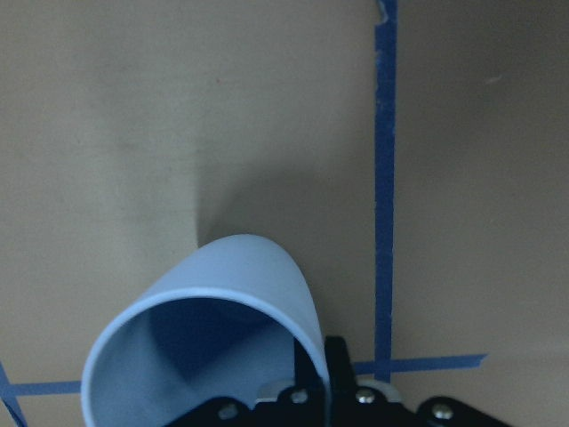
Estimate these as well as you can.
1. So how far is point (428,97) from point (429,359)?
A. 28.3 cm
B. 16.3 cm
B.
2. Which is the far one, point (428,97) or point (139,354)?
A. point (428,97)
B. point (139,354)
A.
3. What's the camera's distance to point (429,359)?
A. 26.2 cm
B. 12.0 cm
A.
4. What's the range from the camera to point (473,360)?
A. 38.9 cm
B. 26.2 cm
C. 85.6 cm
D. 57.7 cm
B.
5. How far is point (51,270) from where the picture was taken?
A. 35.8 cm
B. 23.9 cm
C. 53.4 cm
B.
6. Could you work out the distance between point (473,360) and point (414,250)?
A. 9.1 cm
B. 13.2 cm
A.
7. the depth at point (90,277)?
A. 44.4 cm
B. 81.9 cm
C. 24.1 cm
C.
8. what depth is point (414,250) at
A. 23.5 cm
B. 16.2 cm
A.
